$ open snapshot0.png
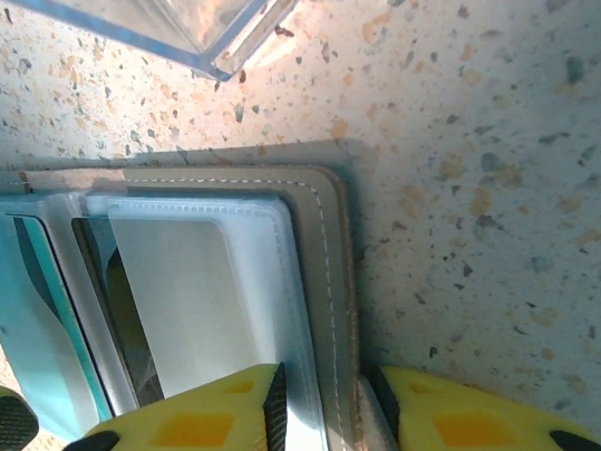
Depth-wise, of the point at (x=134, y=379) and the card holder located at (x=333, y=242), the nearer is the card holder located at (x=333, y=242).
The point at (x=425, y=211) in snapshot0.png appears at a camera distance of 72 mm.
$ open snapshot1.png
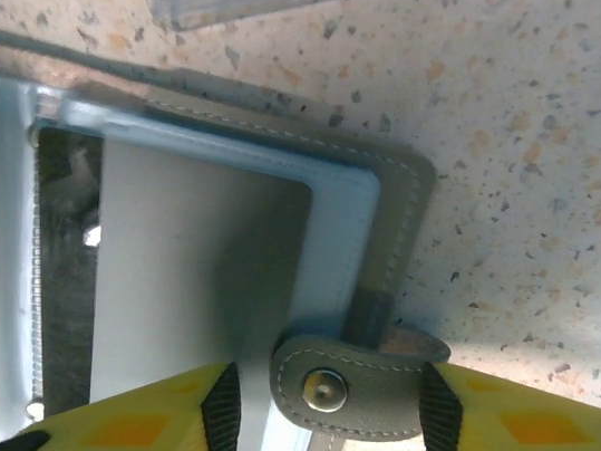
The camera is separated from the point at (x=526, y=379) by 105 mm.
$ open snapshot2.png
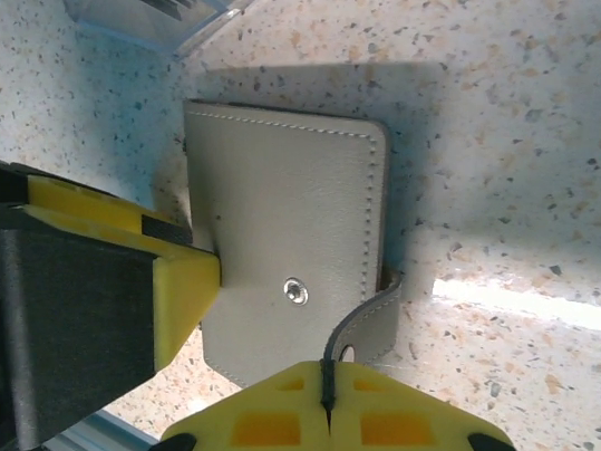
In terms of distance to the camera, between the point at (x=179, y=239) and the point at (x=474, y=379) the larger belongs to the point at (x=179, y=239).
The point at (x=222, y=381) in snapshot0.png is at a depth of 81 mm.
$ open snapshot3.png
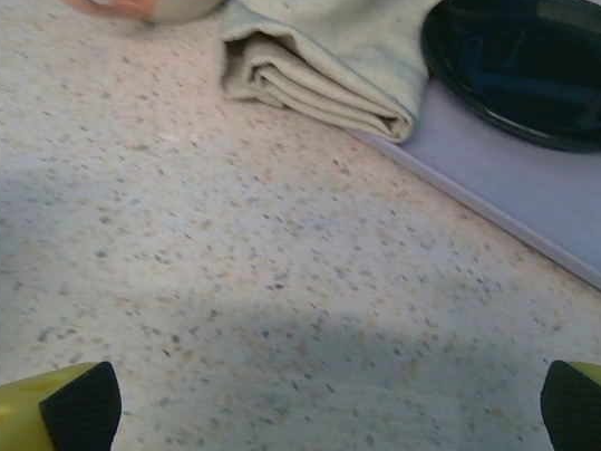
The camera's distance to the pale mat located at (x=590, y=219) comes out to 193 mm.
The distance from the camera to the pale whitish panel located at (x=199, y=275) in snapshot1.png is 97 mm.
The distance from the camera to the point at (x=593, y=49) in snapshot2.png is 91 mm.
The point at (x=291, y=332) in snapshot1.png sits 98 mm from the camera.
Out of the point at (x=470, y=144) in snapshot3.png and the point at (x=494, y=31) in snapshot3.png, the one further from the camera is the point at (x=494, y=31) in snapshot3.png.
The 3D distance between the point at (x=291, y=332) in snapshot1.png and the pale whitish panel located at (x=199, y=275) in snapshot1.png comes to 24 mm.
